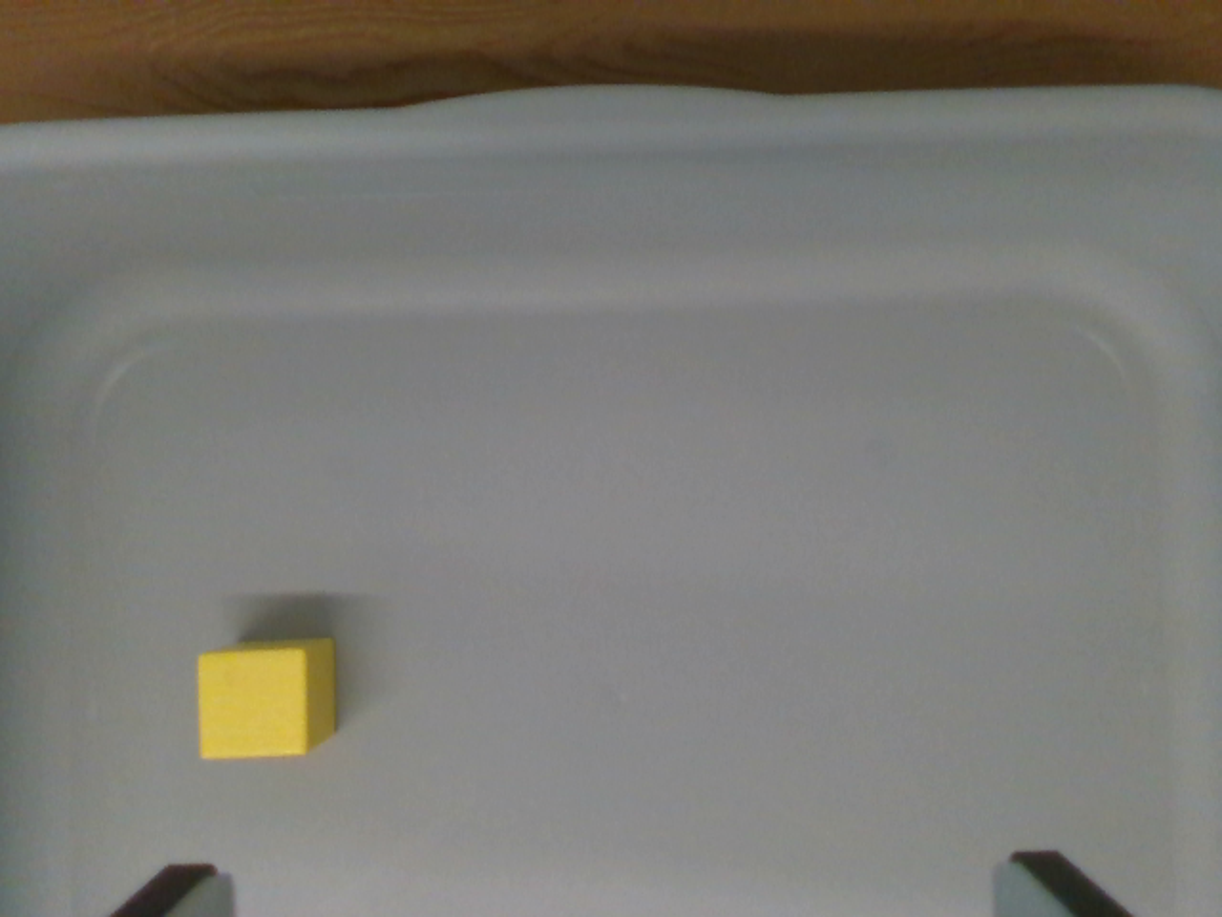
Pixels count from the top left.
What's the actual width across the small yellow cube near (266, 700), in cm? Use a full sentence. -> The physical width of the small yellow cube near (266, 700) comes out to 5.7 cm.
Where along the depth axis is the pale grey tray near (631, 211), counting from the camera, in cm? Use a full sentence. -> Measured from the camera, the pale grey tray near (631, 211) is 50.6 cm away.
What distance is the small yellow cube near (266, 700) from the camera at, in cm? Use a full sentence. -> The small yellow cube near (266, 700) has a depth from the camera of 47.7 cm.
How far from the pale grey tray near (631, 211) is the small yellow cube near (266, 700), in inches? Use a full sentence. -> The direct distance between the small yellow cube near (266, 700) and the pale grey tray near (631, 211) works out to 10.1 in.
